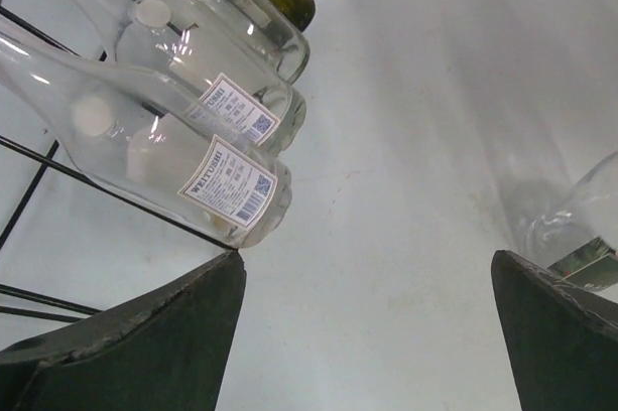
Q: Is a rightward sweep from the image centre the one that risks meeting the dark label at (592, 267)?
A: Yes.
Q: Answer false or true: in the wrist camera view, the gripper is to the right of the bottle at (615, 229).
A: False.
